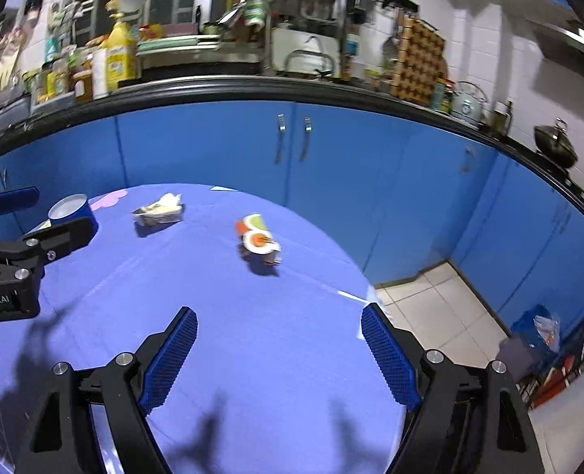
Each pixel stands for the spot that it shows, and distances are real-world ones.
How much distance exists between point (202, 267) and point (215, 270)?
0.054ft

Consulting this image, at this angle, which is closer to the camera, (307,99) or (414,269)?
(307,99)

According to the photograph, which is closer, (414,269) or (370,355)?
(370,355)

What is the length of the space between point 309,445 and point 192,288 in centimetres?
18.8

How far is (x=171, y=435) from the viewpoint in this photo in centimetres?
12.4

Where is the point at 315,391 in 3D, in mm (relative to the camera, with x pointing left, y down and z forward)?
(-21, 126, 175)

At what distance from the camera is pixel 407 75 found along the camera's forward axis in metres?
0.877

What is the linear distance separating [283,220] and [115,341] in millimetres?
272

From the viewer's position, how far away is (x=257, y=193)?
0.577 m

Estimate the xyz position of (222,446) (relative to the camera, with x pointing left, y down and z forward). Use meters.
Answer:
(0.048, 0.151, 0.127)

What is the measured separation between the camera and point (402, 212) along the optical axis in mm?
819

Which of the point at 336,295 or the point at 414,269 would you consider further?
the point at 414,269

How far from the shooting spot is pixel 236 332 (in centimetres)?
21.1

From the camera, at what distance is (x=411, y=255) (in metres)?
1.014

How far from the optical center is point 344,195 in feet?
2.232

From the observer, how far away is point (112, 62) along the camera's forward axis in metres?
0.472

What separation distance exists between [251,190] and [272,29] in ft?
2.285

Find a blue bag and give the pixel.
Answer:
(539,328)
